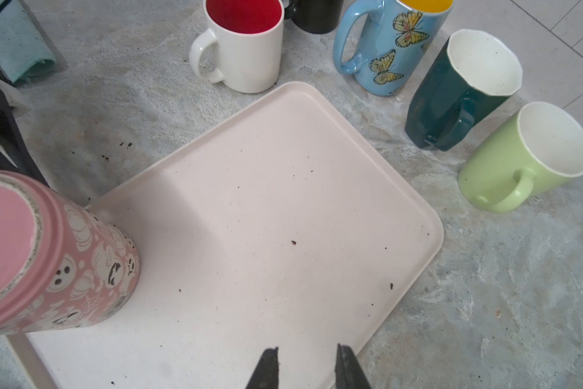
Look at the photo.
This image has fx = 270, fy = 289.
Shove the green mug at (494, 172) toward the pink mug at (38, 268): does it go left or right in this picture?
left
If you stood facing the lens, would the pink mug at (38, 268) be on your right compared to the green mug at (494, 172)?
yes
